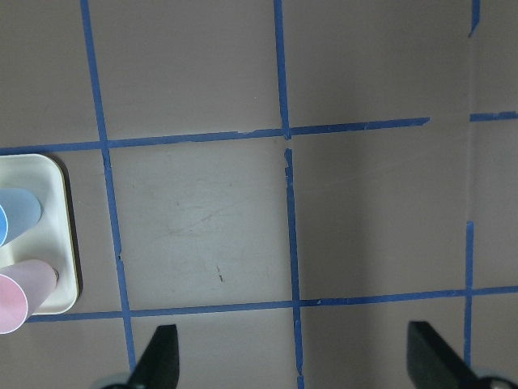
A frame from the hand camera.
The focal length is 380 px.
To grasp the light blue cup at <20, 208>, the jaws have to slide left.
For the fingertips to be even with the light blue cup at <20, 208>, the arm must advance 30 cm.
